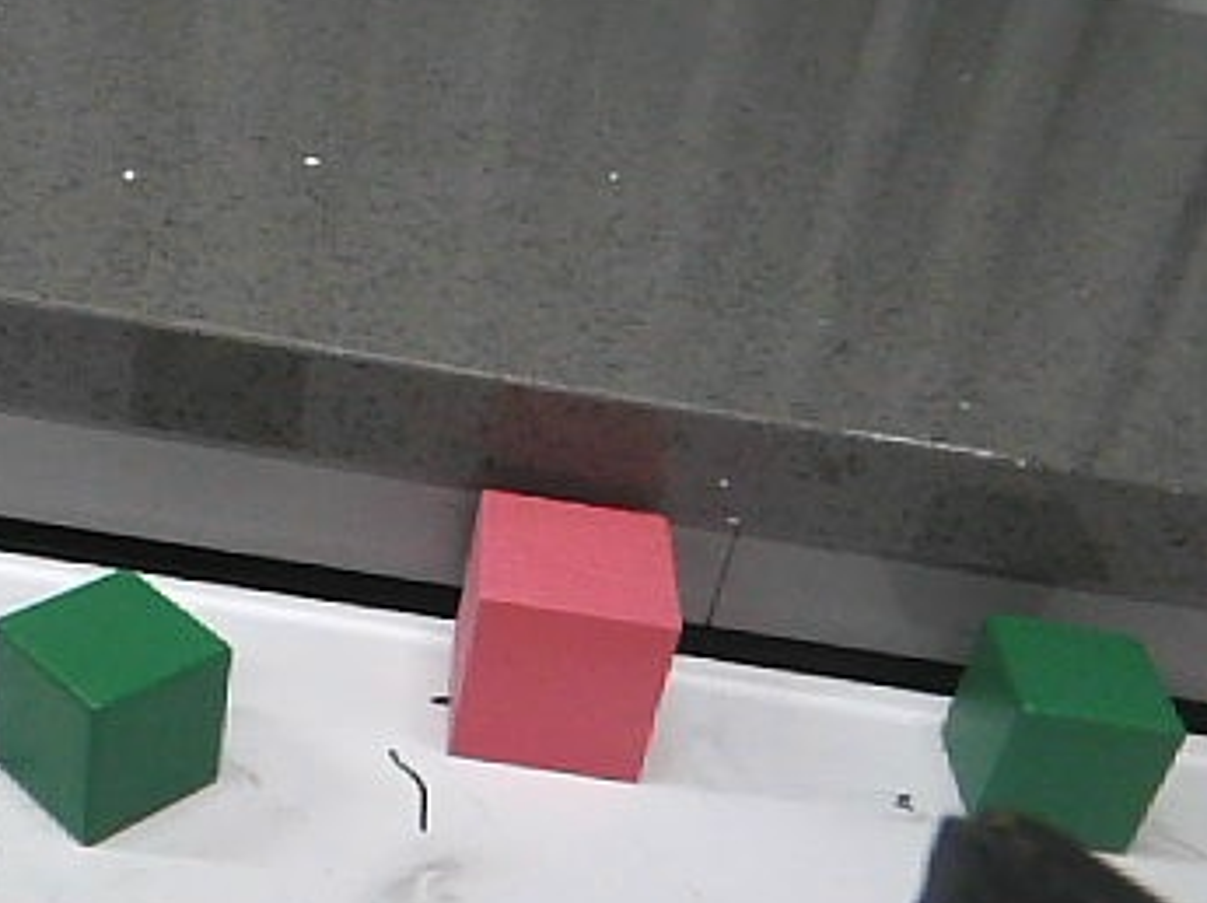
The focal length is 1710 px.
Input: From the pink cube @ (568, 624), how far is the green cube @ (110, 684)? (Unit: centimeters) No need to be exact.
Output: Around 13 centimeters.
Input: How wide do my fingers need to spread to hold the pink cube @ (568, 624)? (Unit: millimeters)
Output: Around 62 millimeters.
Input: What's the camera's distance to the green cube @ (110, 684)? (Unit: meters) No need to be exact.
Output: Around 0.45 meters.
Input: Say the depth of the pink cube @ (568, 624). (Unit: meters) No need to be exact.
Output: Around 0.49 meters.
